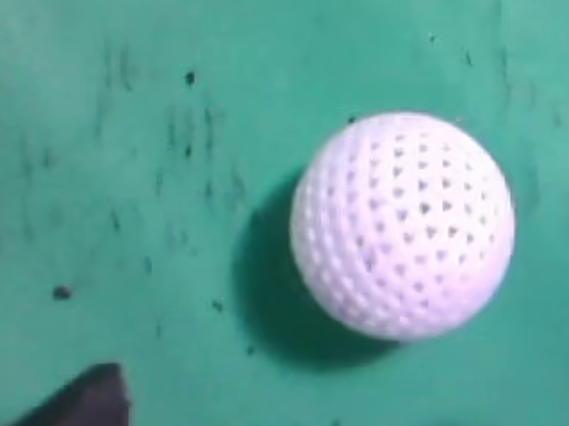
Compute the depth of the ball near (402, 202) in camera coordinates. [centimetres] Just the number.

14.3

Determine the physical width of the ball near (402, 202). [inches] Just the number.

1.6

